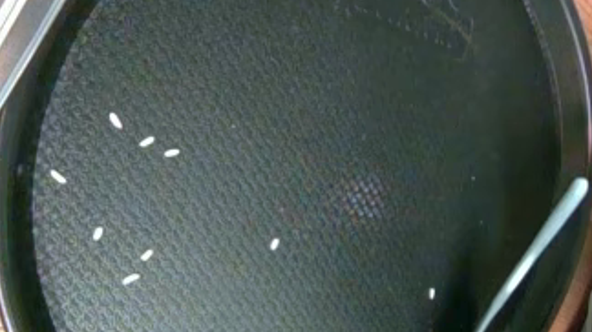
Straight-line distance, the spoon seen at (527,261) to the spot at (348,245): 14 centimeters.
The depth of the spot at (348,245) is 32 centimeters.
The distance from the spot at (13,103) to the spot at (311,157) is 13 centimeters.
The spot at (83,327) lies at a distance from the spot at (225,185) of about 9 centimeters.
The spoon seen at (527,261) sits 38 centimeters from the camera.
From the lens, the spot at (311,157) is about 30 centimeters away.
